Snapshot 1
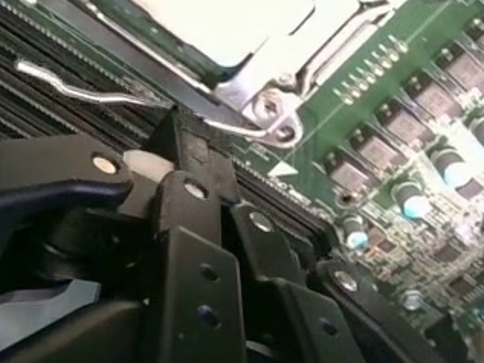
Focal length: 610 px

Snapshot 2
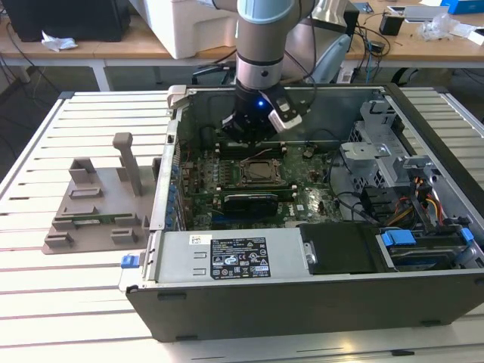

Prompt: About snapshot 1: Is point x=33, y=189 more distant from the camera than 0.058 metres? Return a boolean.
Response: True

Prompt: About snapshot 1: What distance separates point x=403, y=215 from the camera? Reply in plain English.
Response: It's 0.205 metres away.

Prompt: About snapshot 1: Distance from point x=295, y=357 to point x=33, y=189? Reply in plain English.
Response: It's about 0.048 metres.

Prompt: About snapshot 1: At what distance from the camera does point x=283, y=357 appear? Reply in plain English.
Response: Its depth is about 0.093 metres.

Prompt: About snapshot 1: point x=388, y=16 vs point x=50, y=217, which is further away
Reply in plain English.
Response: Point x=388, y=16 is further.

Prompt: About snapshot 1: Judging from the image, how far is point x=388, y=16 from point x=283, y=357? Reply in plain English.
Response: Around 0.100 metres.

